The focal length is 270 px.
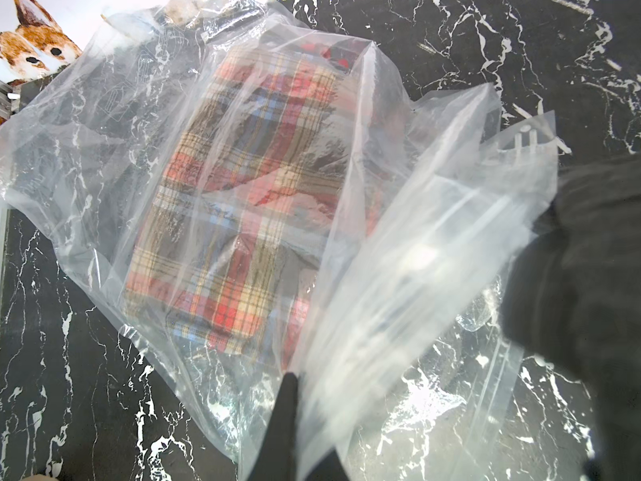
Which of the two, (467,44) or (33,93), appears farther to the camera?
(33,93)

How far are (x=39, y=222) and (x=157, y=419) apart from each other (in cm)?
32.2

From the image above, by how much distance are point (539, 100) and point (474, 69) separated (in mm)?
81

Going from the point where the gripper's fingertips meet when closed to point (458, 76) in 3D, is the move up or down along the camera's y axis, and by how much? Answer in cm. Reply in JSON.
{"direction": "up", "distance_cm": 24.2}

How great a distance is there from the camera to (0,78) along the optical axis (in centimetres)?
43.1

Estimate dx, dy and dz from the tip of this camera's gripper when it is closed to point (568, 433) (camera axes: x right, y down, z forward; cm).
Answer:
(23.7, 11.9, 17.9)

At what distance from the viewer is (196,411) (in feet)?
0.981

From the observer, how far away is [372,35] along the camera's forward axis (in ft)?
1.226

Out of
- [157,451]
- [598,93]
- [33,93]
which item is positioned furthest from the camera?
[33,93]

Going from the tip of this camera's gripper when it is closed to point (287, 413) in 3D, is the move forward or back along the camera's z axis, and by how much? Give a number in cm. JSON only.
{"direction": "back", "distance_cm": 2.2}

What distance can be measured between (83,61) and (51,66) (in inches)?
3.39

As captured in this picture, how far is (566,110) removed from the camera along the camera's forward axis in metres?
0.332

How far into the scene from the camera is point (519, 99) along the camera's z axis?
0.340m

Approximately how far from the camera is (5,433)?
312mm

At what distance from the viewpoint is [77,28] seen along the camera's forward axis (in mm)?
397

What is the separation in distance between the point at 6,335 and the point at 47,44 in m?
0.438

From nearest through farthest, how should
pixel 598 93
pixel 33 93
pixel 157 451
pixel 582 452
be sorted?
pixel 582 452 → pixel 157 451 → pixel 598 93 → pixel 33 93

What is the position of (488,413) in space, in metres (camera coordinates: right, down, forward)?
(0.162, 0.158, 0.282)

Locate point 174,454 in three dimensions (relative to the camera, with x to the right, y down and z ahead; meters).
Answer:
(-0.166, 0.226, 0.294)

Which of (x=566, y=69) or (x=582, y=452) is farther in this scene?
(x=566, y=69)

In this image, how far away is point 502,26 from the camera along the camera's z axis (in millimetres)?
361

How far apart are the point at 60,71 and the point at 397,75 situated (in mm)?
588

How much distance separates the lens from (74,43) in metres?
0.414

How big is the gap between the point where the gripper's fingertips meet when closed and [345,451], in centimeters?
24.3

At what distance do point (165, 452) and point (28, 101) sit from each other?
586 mm

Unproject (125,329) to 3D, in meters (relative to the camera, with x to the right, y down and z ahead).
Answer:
(-0.248, 0.105, 0.324)
